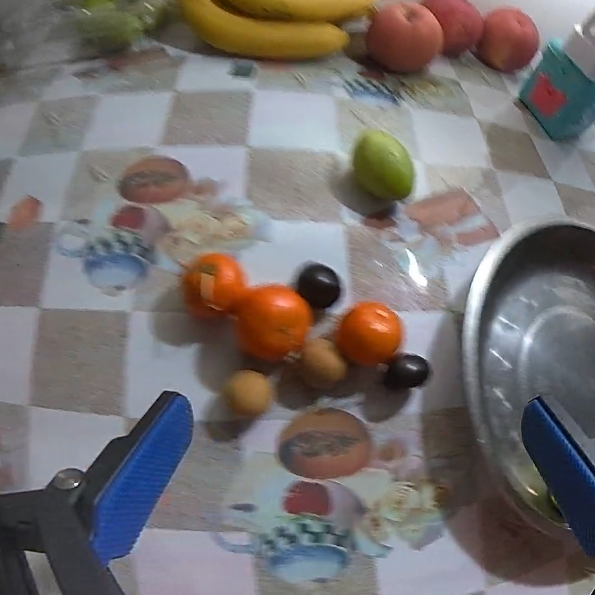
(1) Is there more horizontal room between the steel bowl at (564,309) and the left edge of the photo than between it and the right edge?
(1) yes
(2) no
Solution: 1
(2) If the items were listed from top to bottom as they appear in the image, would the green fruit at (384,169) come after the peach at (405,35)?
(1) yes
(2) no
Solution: 1
